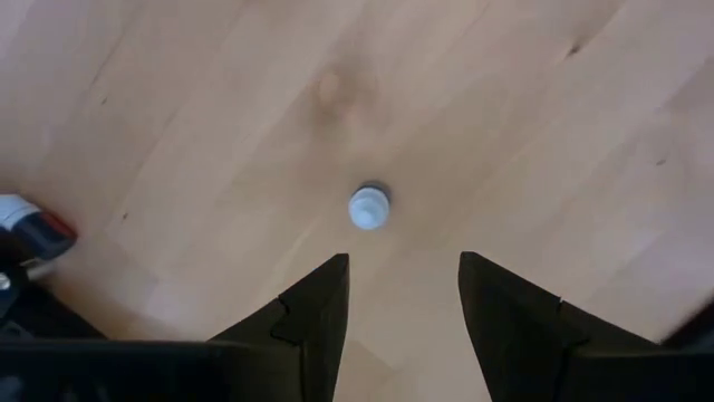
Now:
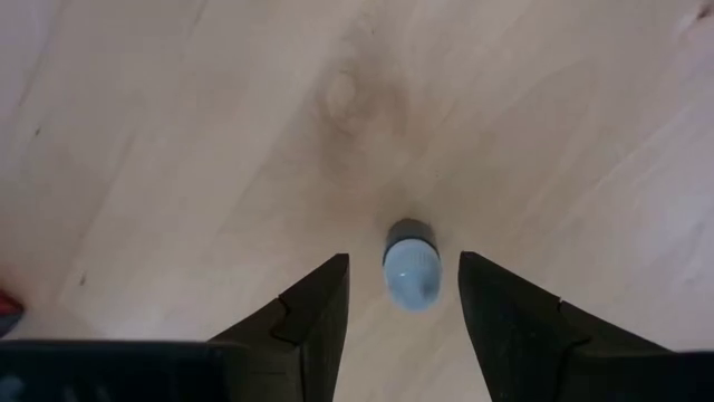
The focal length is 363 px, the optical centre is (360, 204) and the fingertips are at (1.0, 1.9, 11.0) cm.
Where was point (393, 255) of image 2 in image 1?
[358, 200]
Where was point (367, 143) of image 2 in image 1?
[346, 124]
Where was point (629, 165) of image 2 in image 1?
[531, 148]
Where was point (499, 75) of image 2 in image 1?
[441, 80]
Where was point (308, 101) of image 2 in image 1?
[305, 91]
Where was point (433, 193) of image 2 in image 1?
[391, 162]
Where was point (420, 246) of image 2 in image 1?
[377, 194]
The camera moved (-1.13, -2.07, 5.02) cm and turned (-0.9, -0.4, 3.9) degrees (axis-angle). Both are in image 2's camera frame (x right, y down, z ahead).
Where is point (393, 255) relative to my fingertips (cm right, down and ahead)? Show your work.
Match in image 1: (358, 200)
Lens distortion: small
With the camera's turn undone = (358, 200) rotated by (0.9, 0.4, -3.9) degrees = (360, 194)
Shift in y = 194 - 255 = -61 px
Pixels from centre = 194 - 204 = -10 px
Depth = (focal length * move down - pixels from centre * move ahead) / shift = (363 * (-2.07) - (-10) * 5.02) / (-61) = (-751.41 - (-50.2)) / (-61) = -701.21 / (-61) = 11.5 cm
Right of the camera = (x - centre x) * depth / focal length = (393 - 360) * 11.5 / 363 = 1.0 cm
Down from the camera = (y - centre y) * depth / focal length = (255 - 204) * 11.5 / 363 = 1.6 cm
From the fingertips = (right, down, depth) - fingertips = (1.0, 1.6, 11.5) - (1.0, 1.9, 11.0) = (0.0, -0.3, 0.5) cm
Would the fingertips close on that exact spot? maybe
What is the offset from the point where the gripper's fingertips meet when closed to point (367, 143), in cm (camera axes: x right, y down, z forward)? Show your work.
Match in image 1: (346, 124)
Lens distortion: small
With the camera's turn undone = (346, 124) rotated by (0.9, 0.4, -3.9) degrees = (343, 119)
Shift in x = 343 - 367 = -24 px
Pixels from centre = 343 - 360 = -17 px
Depth = (focal length * move right - pixels from centre * move ahead) / shift = (363 * (-1.13) - (-17) * 5.02) / (-24) = (-410.19 - (-85.34)) / (-24) = -324.85 / (-24) = 13.5 cm
Right of the camera = (x - centre x) * depth / focal length = (367 - 360) * 13.5 / 363 = 0.3 cm
Down from the camera = (y - centre y) * depth / focal length = (143 - 204) * 13.5 / 363 = -2.3 cm
From the fingertips = (right, down, depth) - fingertips = (0.3, -2.3, 13.5) - (1.0, 1.9, 11.0) = (-0.7, -4.2, 2.5) cm
Would the fingertips close on that exact spot? no
